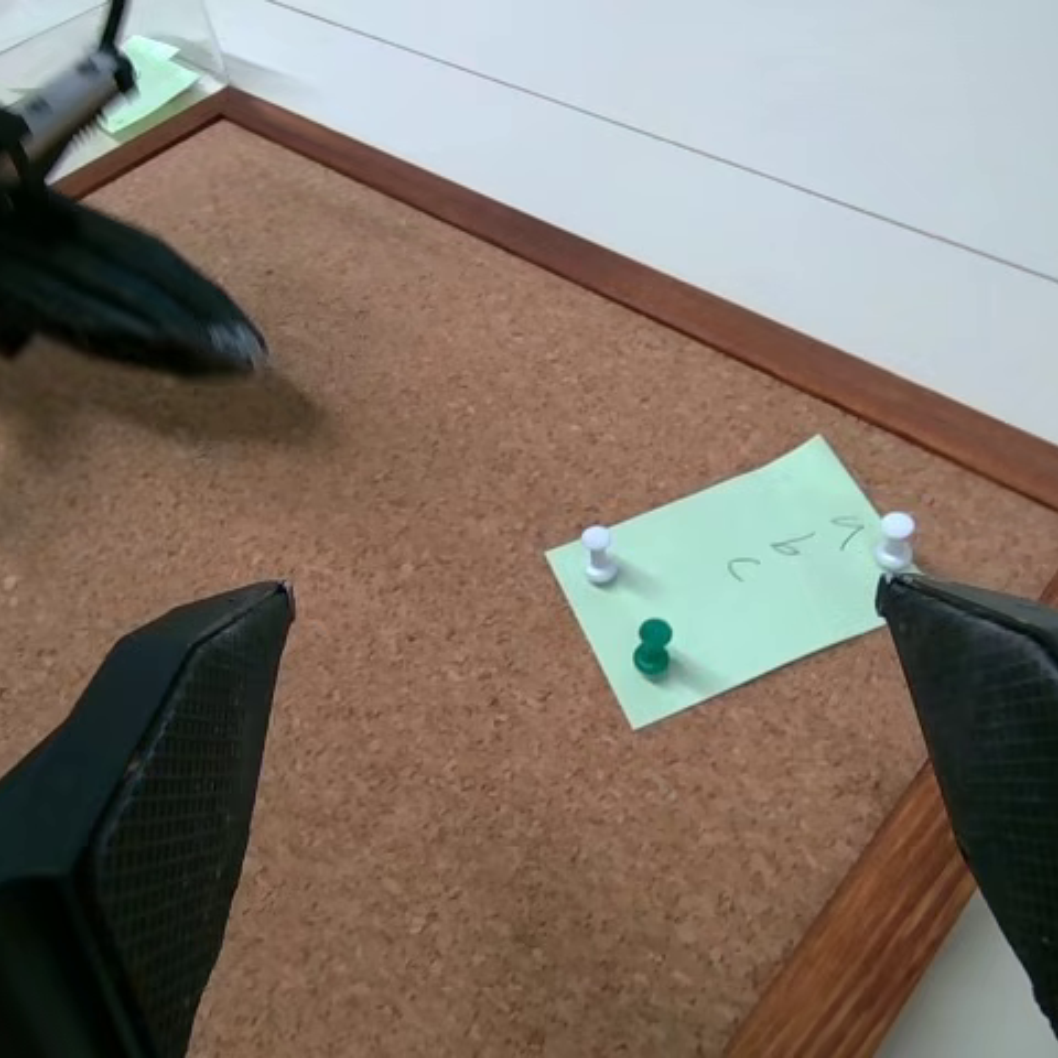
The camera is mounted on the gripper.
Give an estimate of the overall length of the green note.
Approximately 7.7 cm.
